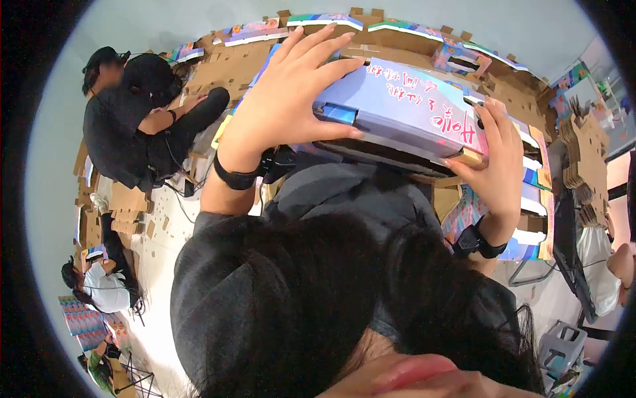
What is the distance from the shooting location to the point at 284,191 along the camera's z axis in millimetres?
476

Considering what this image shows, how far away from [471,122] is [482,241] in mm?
173

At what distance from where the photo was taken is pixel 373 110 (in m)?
0.207

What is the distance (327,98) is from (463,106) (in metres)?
0.179

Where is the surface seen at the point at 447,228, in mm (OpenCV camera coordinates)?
(428, 119, 680)

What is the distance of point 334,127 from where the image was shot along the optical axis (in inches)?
8.50

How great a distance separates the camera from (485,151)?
0.682 feet

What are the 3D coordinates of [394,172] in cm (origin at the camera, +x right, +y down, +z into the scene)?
(13.7, -5.6, 45.1)

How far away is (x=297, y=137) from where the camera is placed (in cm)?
19.5

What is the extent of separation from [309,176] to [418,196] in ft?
0.831

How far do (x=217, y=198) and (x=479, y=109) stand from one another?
38.1 cm

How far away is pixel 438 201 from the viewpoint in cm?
49.8

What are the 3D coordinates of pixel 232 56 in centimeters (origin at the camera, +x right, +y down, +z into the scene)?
(-75.9, -104.1, 110.1)

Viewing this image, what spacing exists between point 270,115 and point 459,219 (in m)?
0.656

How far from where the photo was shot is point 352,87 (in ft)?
0.679

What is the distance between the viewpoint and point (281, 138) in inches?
7.43

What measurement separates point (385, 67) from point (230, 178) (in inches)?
9.05

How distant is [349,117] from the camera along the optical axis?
216 mm
